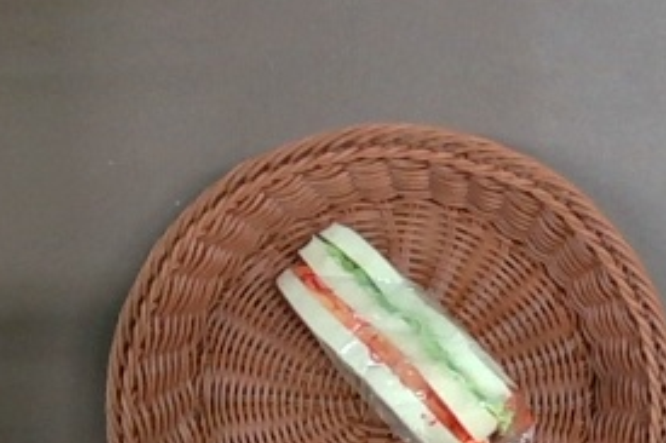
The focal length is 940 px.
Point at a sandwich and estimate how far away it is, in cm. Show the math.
Pixel: (451, 400)
Edge pixels: (364, 391), (443, 313)
Apparent span = √((443 - 364)² + (391 - 313)²) = 111 px
Actual span ≈ 5.1 cm
Distance = focal length · actual span / apparent span = 940 · 5.1 / 111 = 43.2 cm
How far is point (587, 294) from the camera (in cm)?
49.1
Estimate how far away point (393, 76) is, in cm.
50.2
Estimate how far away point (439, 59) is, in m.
0.500
